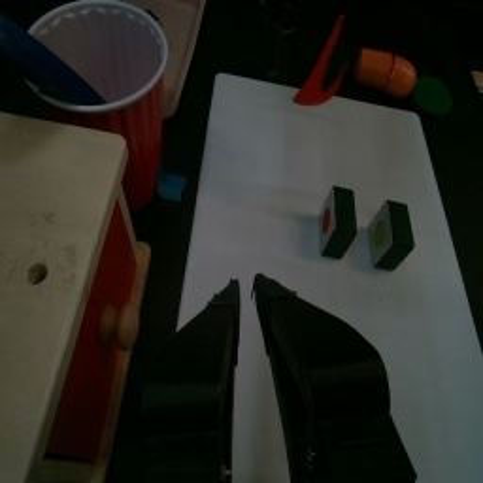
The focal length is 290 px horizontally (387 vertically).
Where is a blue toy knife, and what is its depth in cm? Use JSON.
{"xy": [49, 76], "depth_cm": 15.9}
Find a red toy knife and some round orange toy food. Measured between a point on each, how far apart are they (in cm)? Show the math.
Red toy knife: at (325, 68), depth ≈ 38.2 cm
Round orange toy food: at (387, 70), depth ≈ 35.4 cm
Offset in the image plane ≈ 7.0 cm
Depth offset = 38.2 - 35.4 = 2.8 cm
Total distance = √(offset in the image plane² + depth offset²) = √(7.0² + 2.8²) = 7.5 cm
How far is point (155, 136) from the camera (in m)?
0.232
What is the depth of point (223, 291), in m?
0.126
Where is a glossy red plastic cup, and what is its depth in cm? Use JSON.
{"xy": [106, 76], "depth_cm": 25.4}
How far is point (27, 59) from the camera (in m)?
0.149
